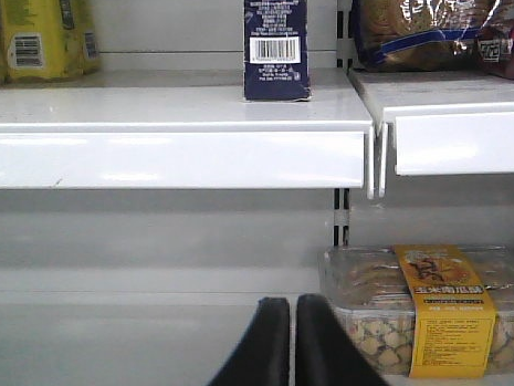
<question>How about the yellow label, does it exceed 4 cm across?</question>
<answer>Yes.</answer>
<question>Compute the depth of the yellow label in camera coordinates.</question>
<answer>50.8 cm.</answer>
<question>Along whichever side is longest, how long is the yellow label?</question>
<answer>14.7 cm.</answer>
